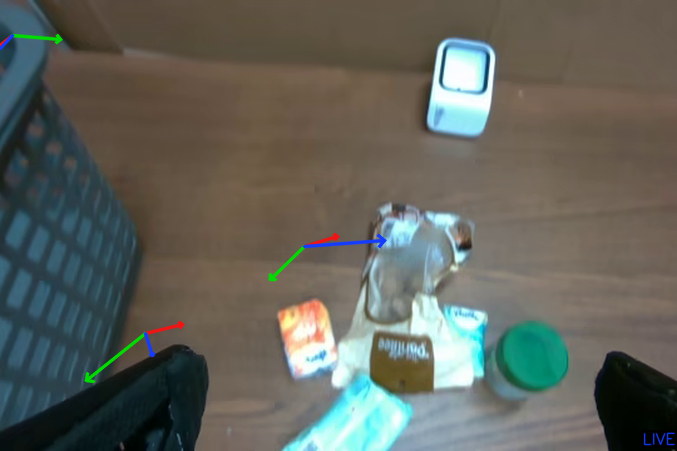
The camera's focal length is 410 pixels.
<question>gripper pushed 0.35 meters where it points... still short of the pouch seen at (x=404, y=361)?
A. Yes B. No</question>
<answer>B</answer>
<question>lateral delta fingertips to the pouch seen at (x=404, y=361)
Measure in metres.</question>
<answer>0.008 meters right</answer>
